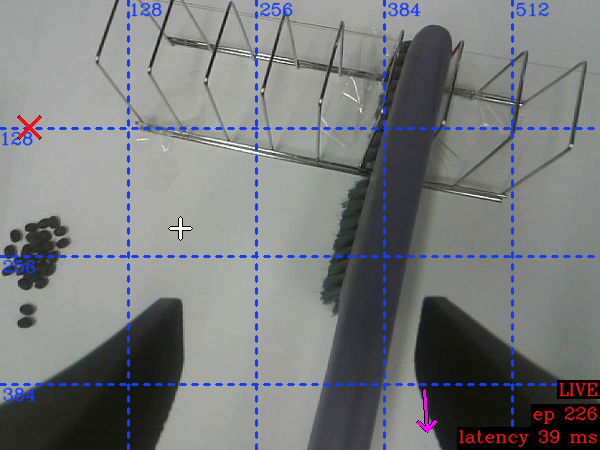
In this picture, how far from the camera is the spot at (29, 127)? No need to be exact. About 16 inches
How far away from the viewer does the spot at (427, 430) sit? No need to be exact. About 14 inches
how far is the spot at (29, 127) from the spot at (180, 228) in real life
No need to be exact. About 6 inches
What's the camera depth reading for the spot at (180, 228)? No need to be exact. About 15 inches
